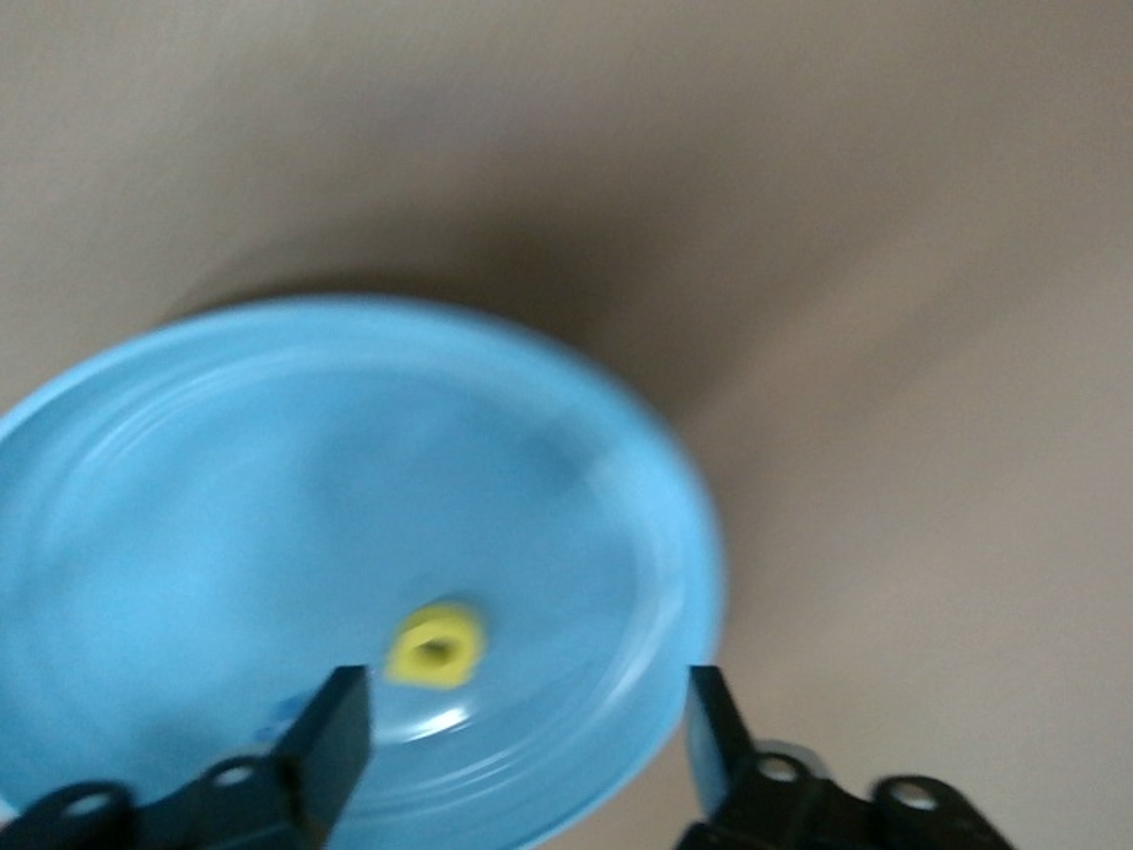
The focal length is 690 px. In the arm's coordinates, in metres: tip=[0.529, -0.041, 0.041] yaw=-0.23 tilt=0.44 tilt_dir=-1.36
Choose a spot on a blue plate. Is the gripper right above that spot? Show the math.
Blue plate: at (238, 494)
Going straight down, the gripper lands at: (507, 579)
Gap right in the image ≈ -0.067 m
Gap up in the image ≈ 0.037 m
Image right, in the arm's axes = (cos(yaw), sin(yaw)) = (cos(-0.23), sin(-0.23)) = (0.974, -0.228)
Image up, in the arm's axes = (-sin(yaw), cos(yaw)) = (0.228, 0.974)
Move = gap right × image right + gap up × image up = -0.067 × (0.974, -0.228) + 0.037 × (0.228, 0.974) = (-0.057, 0.051) m
Target = tip + move = (0.529, -0.041) + (-0.057, 0.051) = (0.472, 0.010) m
Distance to move = √((-0.057)² + 0.051²) = 0.076 m
Lined up (within 0.02 m)? 0.076 ≥ 0.02, so no
